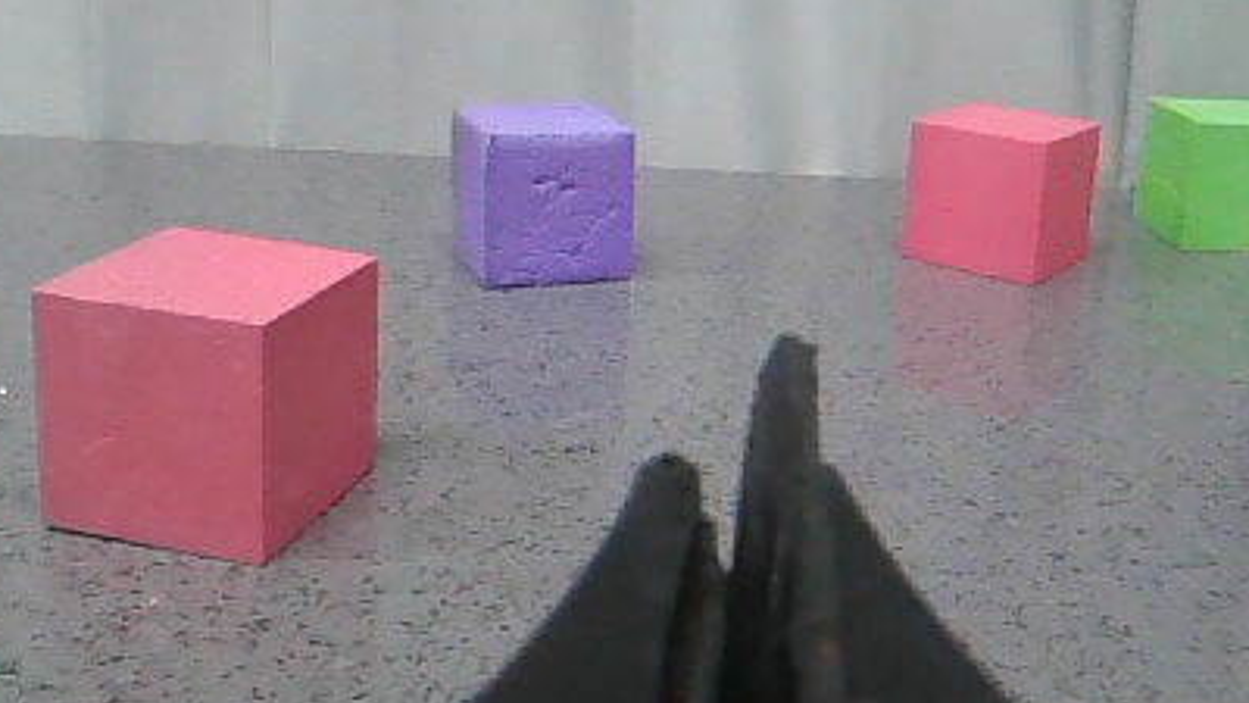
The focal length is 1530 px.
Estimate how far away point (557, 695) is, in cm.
8.3
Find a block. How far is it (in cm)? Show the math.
Position in the image: (207, 360)
Opposite edges: (39, 395), (373, 395)
Apparent size = 373 - 39 = 334 px
True size ≈ 7.9 cm
Distance = focal length × true size / apparent size = 1530 × 7.9 / 334 = 36.2 cm
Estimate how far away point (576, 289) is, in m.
0.584
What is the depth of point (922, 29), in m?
0.782
